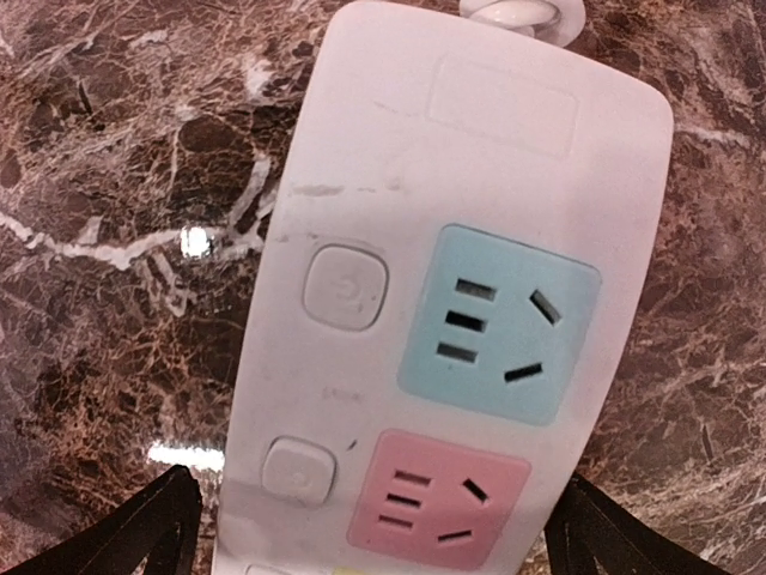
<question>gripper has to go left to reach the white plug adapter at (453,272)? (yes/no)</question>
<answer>no</answer>
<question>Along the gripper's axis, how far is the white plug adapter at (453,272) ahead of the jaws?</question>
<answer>0.6 centimetres</answer>
